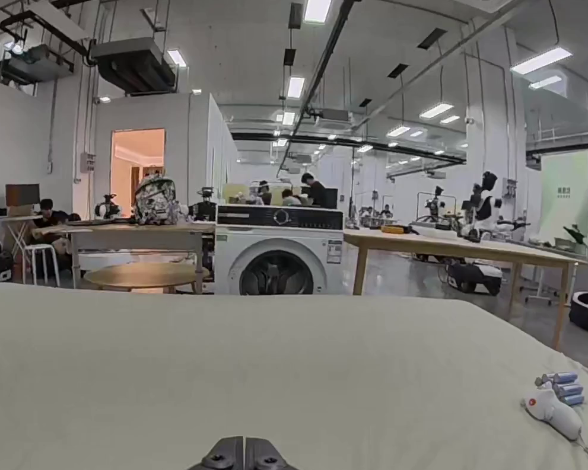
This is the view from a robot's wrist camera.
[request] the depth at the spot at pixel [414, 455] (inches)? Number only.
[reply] 13.2
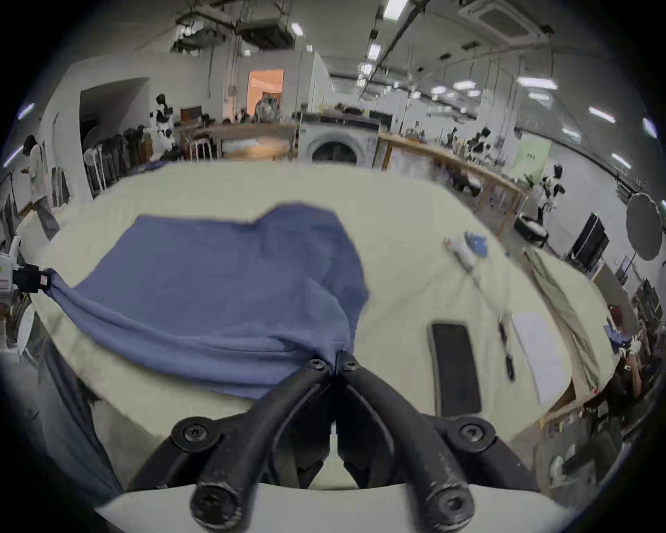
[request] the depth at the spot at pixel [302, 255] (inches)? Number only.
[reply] 14.2
